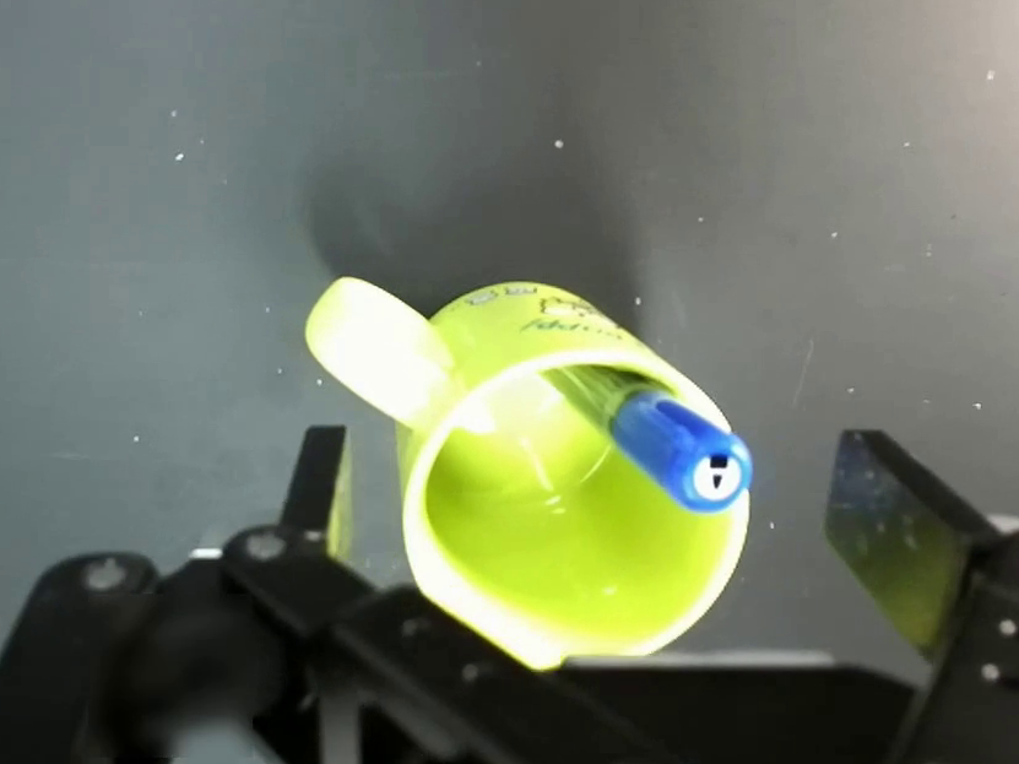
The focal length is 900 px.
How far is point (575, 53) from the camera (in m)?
0.283
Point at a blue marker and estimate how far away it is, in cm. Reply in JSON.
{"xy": [693, 458], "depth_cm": 20.7}
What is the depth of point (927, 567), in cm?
13.1
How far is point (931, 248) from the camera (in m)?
0.310
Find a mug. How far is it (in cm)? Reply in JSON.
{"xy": [562, 556], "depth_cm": 27.8}
